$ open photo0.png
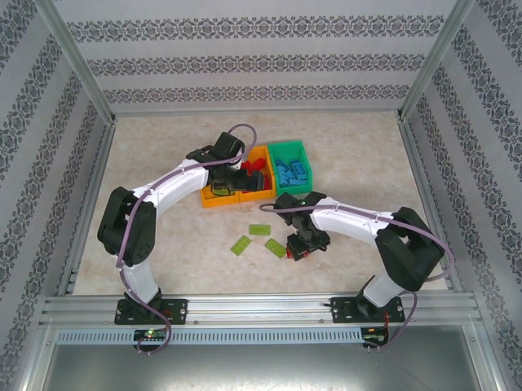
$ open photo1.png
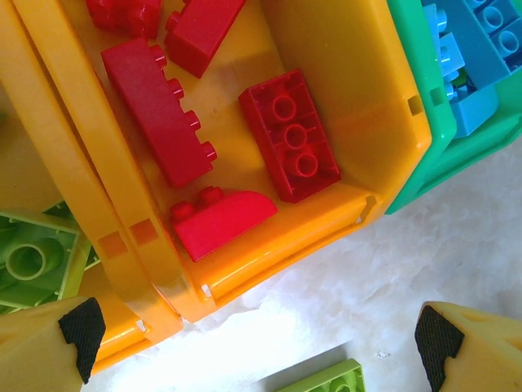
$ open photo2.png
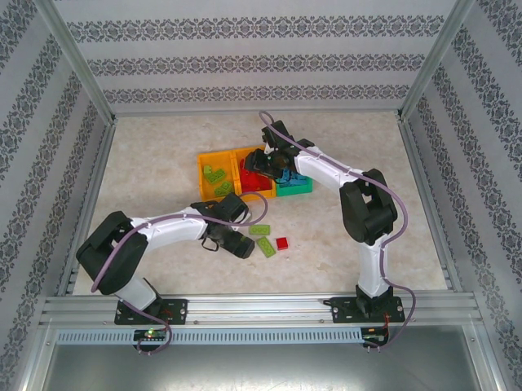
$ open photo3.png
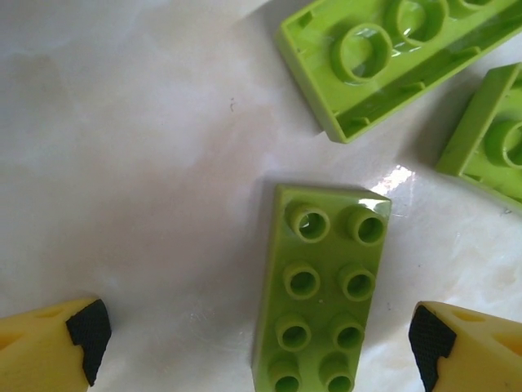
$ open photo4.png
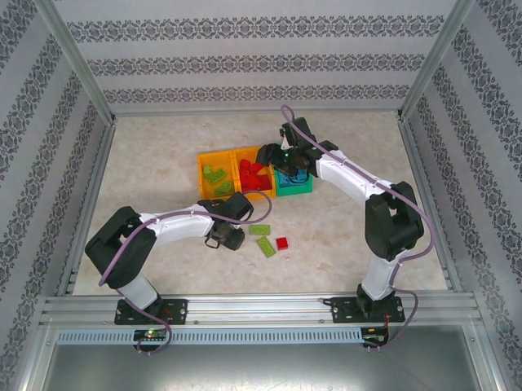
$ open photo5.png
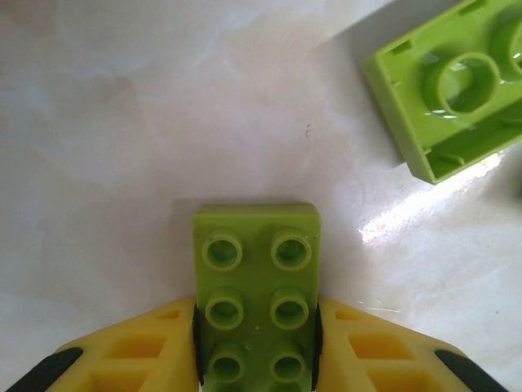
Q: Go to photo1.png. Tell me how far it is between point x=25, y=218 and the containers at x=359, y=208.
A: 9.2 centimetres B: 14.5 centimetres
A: B
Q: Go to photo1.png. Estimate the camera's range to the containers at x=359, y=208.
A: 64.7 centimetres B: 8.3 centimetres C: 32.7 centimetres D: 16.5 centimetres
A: D
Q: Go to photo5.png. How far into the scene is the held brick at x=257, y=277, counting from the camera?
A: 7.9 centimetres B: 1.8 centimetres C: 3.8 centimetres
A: A
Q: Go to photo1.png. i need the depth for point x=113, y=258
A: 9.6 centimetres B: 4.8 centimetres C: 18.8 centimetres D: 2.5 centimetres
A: A
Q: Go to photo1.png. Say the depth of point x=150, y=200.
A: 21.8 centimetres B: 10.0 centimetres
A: B
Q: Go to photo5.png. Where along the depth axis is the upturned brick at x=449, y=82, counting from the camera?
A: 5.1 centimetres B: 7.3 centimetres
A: B
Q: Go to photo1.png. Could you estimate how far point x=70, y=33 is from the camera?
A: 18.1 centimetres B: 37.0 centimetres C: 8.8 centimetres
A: C
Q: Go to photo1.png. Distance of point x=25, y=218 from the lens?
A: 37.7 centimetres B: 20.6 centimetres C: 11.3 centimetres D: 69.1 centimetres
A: C
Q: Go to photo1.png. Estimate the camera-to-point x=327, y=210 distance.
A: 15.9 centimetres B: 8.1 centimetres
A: A
